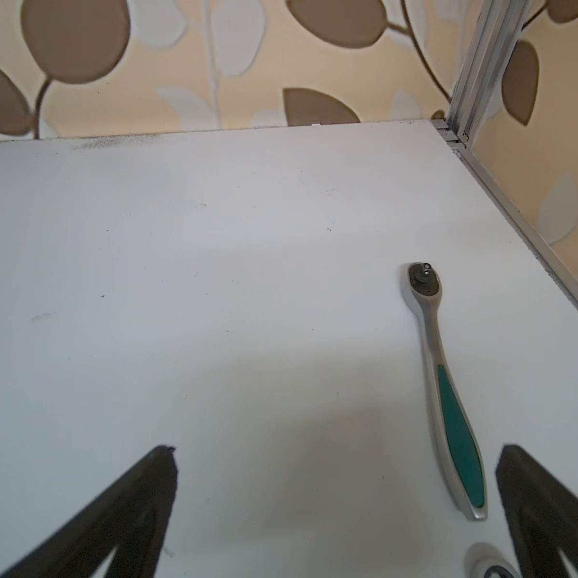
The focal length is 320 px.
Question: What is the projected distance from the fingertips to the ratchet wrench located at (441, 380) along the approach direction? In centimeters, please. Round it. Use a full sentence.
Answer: The ratchet wrench located at (441, 380) lies ahead of the gripper tips, along the gripper axis, by 11 centimeters.

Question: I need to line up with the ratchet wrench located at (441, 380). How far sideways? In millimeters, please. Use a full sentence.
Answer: The lateral move that lines the hand up with the ratchet wrench located at (441, 380) is 74 millimeters to the right.

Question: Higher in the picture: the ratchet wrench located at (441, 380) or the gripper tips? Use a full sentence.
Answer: In the picture, the ratchet wrench located at (441, 380) appears higher than the gripper tips.

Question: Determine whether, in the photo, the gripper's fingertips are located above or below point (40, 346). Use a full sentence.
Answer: The gripper's fingertips appear below point (40, 346) in the photo.

